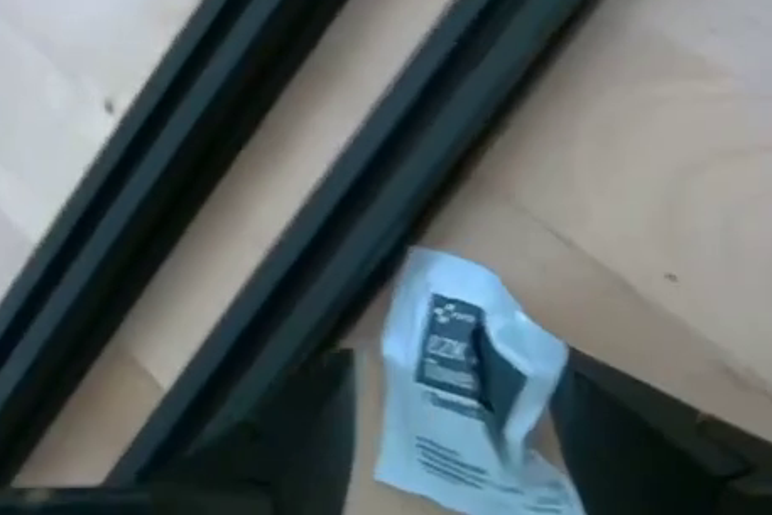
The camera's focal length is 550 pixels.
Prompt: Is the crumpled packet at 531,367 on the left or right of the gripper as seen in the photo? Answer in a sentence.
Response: Compared with the jaws, the crumpled packet at 531,367 is off to the right.

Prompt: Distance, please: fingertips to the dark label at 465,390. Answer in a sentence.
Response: The gap between the jaw tips and the dark label at 465,390 is about 7 mm.

